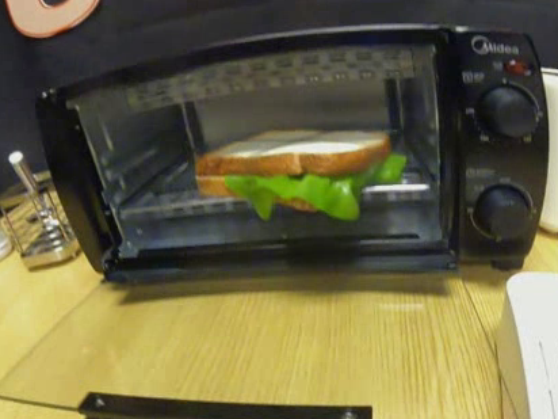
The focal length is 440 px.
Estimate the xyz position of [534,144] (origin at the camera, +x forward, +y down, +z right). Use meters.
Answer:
(0.235, -0.055, 0.151)

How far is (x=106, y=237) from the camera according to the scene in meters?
0.32

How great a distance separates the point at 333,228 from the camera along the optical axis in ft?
1.02

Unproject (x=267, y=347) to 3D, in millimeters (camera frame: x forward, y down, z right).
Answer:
(247, 92, -7)

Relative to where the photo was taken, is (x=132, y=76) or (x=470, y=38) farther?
(x=132, y=76)

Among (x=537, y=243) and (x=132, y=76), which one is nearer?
(x=132, y=76)

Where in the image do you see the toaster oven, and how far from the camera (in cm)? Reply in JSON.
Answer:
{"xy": [495, 148], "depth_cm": 24.2}

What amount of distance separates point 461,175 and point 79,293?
319 mm

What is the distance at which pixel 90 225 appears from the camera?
306 millimetres

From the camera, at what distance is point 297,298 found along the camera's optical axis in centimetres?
29.0

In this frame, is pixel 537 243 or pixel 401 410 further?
pixel 537 243

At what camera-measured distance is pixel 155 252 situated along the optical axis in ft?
1.05

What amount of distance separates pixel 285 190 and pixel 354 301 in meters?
0.09

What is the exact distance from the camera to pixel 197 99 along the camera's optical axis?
344 mm

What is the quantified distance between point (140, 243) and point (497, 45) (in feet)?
0.97

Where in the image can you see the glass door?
(252,351)

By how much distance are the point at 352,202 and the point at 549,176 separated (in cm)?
18.8

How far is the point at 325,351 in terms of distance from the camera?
0.775 ft

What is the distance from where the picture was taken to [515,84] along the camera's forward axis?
225mm
